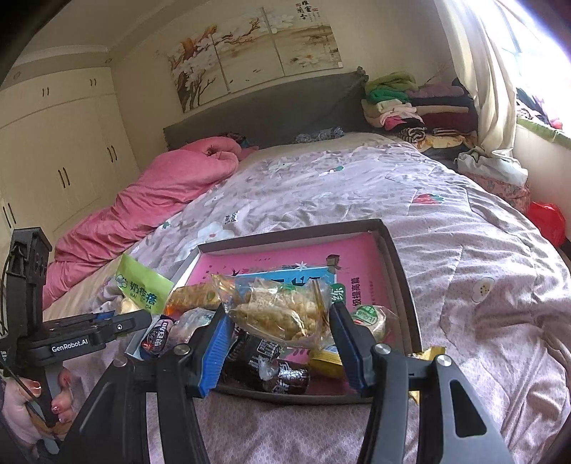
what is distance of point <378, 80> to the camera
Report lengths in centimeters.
123.8 cm
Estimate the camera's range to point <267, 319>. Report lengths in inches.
3.9 in
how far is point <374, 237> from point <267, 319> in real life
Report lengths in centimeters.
22.4 cm
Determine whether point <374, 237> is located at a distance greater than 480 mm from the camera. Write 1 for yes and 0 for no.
0
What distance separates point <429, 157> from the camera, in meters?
1.156 m
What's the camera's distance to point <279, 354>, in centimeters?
18.8 cm
